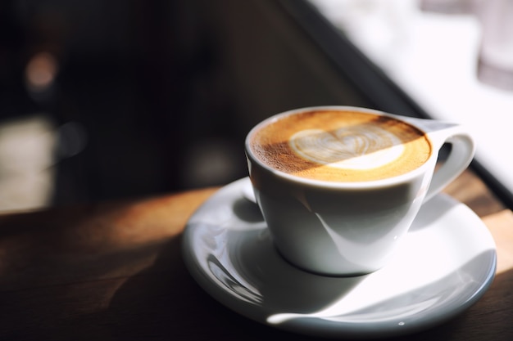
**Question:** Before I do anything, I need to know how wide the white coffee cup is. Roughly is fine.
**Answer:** 8 cm

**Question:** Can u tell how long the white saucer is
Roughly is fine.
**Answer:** 15 cm

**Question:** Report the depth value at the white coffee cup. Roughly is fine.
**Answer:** 38 cm

